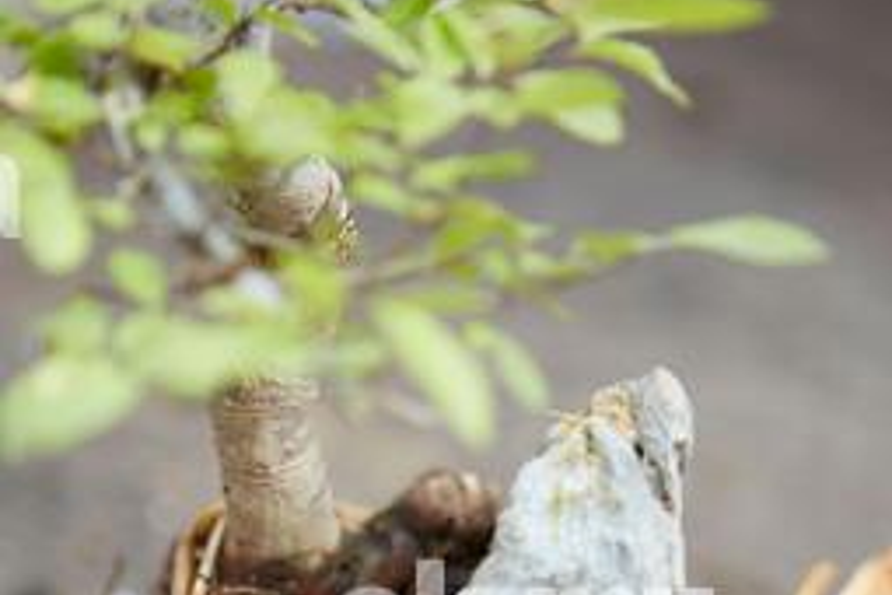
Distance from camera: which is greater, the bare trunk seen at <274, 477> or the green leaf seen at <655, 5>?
bare trunk
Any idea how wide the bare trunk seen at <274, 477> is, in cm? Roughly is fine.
2
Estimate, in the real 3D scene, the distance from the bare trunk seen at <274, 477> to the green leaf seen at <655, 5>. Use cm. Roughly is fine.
15
